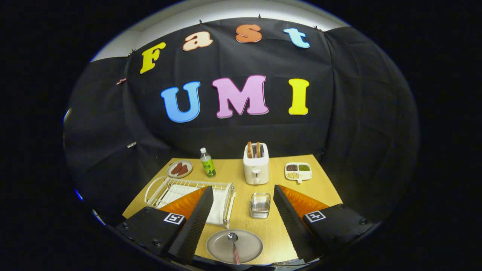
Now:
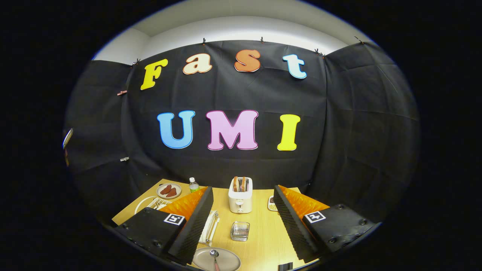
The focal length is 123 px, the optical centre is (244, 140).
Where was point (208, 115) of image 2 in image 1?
[214, 83]
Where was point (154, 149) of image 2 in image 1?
[161, 128]
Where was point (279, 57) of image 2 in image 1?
[280, 30]
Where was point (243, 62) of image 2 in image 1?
[244, 35]
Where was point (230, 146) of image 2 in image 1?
[240, 112]
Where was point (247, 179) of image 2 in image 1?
[261, 145]
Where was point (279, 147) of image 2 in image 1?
[291, 111]
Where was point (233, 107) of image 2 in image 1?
[239, 74]
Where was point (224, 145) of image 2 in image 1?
[233, 112]
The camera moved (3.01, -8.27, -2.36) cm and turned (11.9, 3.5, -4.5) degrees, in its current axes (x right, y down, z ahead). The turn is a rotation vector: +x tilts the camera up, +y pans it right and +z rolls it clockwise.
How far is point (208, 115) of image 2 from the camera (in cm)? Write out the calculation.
Same point in image 1: (214, 83)
Lens distortion: too large to triangulate
Depth by eye ≈ 77.1 cm
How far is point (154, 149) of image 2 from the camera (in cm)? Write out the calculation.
Same point in image 1: (161, 128)
Lens distortion: too large to triangulate
Depth by eye ≈ 79.3 cm
